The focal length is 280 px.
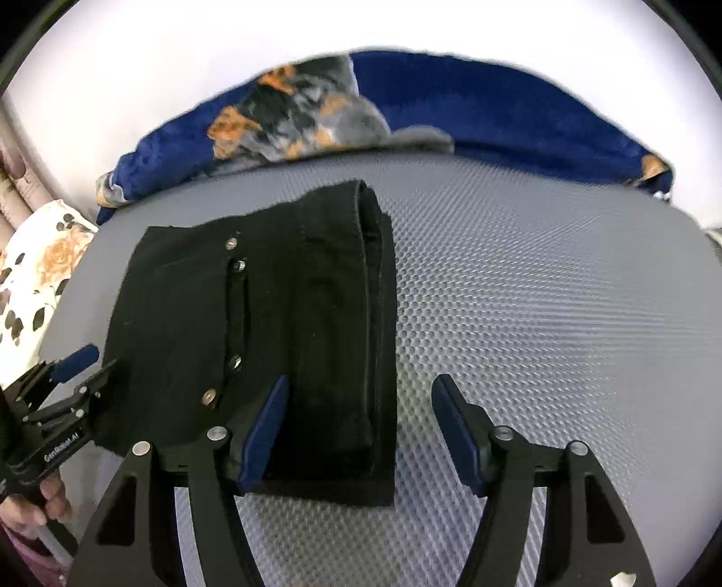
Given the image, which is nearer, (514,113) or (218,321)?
(218,321)

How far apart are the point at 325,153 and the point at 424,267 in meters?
0.206

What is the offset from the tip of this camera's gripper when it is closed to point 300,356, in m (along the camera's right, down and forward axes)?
(-0.029, -0.012, 0.003)

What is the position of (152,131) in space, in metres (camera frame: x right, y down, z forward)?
(-0.320, -0.271, 0.278)

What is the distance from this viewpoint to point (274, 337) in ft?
0.484

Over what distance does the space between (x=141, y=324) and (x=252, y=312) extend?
0.397ft

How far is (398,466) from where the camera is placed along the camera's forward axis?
0.131 metres

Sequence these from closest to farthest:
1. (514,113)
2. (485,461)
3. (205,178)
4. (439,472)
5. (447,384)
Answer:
1. (485,461)
2. (447,384)
3. (439,472)
4. (514,113)
5. (205,178)

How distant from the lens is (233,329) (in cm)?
15.7

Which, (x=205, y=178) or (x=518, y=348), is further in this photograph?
(x=205, y=178)

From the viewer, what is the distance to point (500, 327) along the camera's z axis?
16.1cm

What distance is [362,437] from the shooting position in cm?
10.6

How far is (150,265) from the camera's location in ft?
0.663

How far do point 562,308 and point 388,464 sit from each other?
155 mm

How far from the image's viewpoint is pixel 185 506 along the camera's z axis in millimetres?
122

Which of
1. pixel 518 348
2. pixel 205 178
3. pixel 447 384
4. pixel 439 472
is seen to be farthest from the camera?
pixel 205 178

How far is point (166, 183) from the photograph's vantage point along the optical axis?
0.329 metres

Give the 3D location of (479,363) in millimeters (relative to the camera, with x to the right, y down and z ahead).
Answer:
(73, 34, 153)

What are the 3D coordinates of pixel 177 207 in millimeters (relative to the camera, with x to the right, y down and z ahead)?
(-253, -139, 313)

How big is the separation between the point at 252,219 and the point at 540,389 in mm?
224

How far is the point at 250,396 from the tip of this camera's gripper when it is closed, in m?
0.059

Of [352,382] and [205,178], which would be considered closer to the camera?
[352,382]

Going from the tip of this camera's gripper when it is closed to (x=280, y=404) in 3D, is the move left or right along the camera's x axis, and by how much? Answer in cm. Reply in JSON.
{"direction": "left", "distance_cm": 3.2}

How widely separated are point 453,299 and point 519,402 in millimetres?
79

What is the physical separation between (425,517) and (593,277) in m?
0.211

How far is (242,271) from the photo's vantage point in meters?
0.169

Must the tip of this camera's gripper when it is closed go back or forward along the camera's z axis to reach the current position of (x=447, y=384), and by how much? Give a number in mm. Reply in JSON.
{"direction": "back", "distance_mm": 26}
